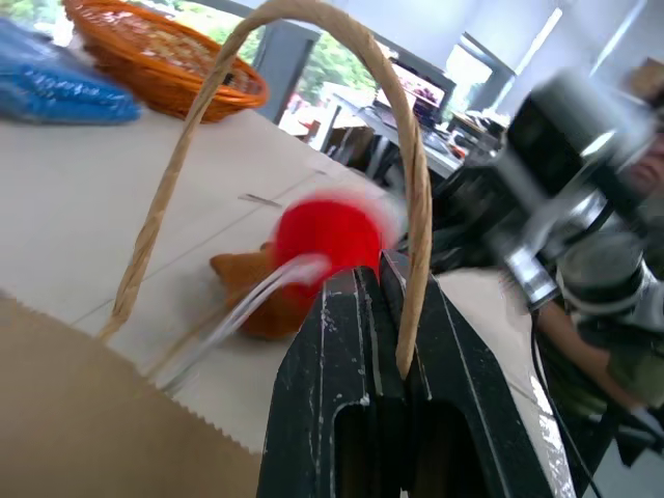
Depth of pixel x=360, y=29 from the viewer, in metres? 0.060 metres
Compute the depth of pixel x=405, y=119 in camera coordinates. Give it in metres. 0.061 metres
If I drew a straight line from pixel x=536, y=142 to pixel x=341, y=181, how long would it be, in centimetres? 50.7 centimetres
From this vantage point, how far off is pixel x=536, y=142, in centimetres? 18.7 centimetres
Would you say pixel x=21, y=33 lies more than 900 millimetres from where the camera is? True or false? false
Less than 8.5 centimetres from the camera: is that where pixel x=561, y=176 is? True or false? false
